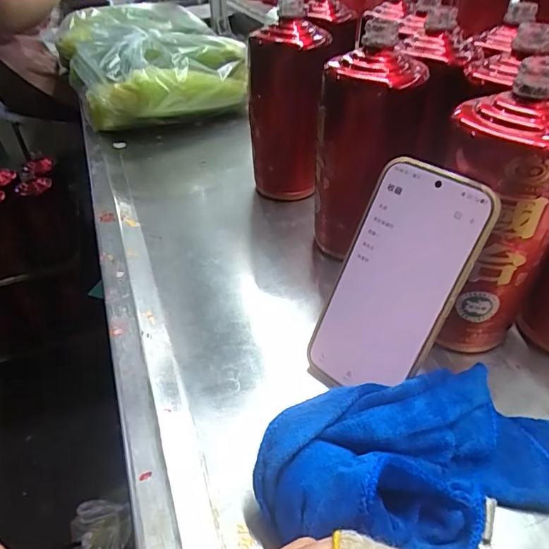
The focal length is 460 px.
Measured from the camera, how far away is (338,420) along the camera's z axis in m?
0.260

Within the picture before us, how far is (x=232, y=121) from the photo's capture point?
704 mm

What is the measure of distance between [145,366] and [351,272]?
165mm

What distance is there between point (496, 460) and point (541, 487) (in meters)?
0.025

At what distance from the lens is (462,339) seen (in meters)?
0.336

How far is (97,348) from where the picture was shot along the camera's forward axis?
3.638 feet

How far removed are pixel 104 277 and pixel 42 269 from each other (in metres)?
0.675

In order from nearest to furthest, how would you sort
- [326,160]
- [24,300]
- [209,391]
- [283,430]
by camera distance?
1. [283,430]
2. [209,391]
3. [326,160]
4. [24,300]

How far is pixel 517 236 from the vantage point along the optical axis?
0.890ft

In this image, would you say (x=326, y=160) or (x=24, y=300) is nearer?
(x=326, y=160)

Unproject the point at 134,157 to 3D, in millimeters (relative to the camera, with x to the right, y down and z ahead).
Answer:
(-194, -162, 639)

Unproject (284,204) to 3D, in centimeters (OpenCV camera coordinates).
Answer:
(1.1, -7.8, 51.6)

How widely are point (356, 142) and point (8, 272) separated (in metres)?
0.872

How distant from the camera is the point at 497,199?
0.830ft

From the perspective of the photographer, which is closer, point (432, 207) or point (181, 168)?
point (432, 207)

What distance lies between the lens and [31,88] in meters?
1.168

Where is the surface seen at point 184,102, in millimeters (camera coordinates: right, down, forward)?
(-126, -242, 648)

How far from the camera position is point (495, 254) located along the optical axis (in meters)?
0.282

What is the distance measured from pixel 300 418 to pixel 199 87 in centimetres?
53.0

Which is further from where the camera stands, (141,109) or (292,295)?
(141,109)

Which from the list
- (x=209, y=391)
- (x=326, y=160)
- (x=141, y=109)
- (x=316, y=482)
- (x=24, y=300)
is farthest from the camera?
(x=24, y=300)

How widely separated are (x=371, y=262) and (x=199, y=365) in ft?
0.490

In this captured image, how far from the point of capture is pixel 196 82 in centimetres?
64.1
